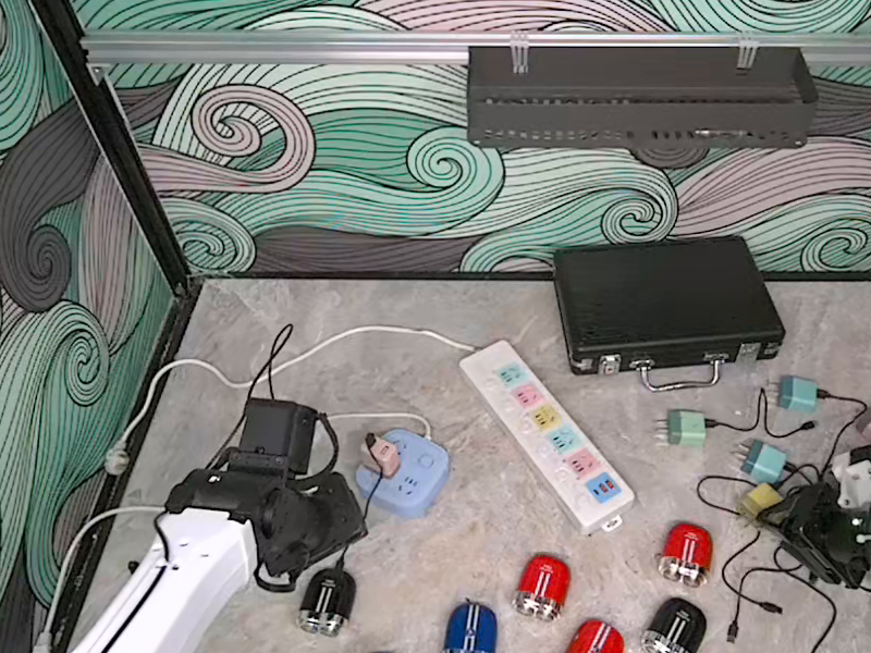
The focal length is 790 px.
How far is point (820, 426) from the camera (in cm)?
106.3
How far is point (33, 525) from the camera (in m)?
0.917
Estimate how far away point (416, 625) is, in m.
0.885
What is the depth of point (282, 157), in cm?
112.1
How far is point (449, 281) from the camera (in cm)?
124.7
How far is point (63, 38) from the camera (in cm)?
94.3
